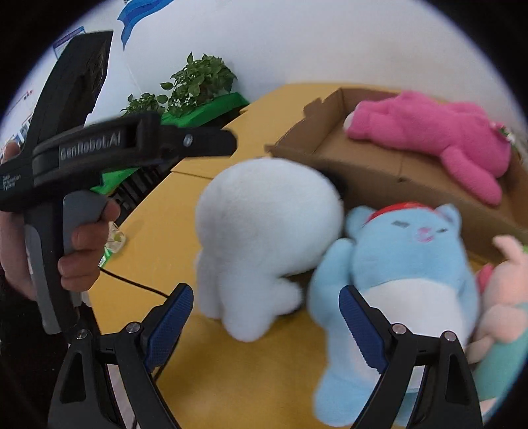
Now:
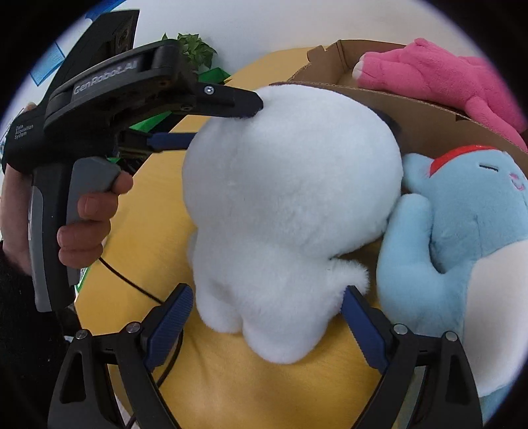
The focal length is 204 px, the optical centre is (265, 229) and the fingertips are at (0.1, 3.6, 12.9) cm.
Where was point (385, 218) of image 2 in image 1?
[319, 254]
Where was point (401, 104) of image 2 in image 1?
[352, 170]
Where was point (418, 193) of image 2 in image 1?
[349, 238]
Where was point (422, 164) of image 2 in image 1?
[364, 215]
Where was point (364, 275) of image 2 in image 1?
[298, 291]
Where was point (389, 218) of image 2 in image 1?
[323, 254]
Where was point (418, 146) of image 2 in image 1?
[369, 199]
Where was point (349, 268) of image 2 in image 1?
[288, 286]
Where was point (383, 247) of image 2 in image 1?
[314, 273]
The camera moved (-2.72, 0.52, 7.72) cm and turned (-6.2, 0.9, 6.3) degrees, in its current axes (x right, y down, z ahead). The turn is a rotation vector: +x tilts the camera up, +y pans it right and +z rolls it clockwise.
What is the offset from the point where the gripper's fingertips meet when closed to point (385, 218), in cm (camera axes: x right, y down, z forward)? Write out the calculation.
In image 1: (319, 254)
Lens distortion: too large to triangulate
Estimated depth ≈ 11.1 cm
Right of the camera ≈ 7.5 cm
Down from the camera ≈ -0.6 cm
From the fingertips = (right, down, depth) − fingertips = (7.5, -0.6, 11.1) − (0.1, 3.6, 12.9) = (7.4, -4.2, -1.8) cm
Between the fingers? no
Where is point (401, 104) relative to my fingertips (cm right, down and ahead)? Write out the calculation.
In image 1: (352, 170)
Lens distortion: too large to triangulate
Estimated depth ≈ 11.4 cm
Right of the camera ≈ 11.1 cm
Down from the camera ≈ -10.2 cm
From the fingertips = (right, down, depth) − fingertips = (11.1, -10.2, 11.4) − (0.1, 3.6, 12.9) = (11.0, -13.8, -1.5) cm
Between the fingers? no
